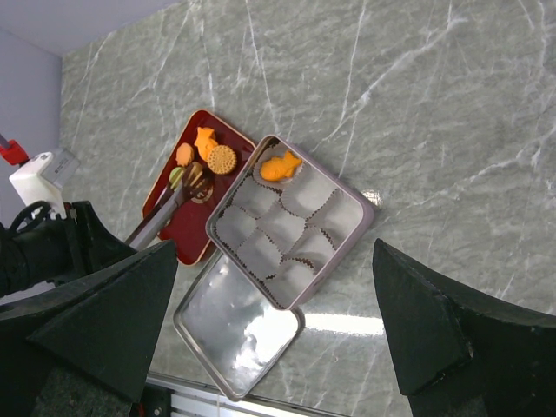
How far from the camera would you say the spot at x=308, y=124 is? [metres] 0.51 metres
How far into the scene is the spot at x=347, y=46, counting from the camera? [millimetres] 490 millimetres
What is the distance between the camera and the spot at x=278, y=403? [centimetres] 50 centimetres
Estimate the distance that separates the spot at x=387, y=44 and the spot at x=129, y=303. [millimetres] 477 millimetres
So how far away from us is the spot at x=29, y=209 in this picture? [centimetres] 35 centimetres
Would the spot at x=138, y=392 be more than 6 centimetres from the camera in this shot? yes
